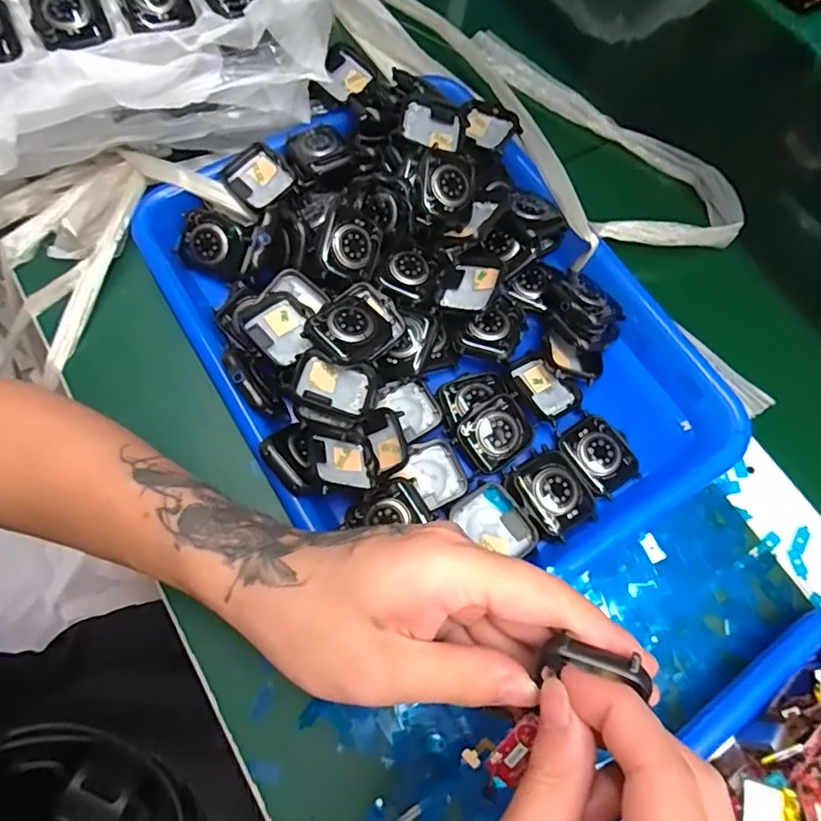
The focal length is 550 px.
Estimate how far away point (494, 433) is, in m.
0.315
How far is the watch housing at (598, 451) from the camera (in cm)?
32.3
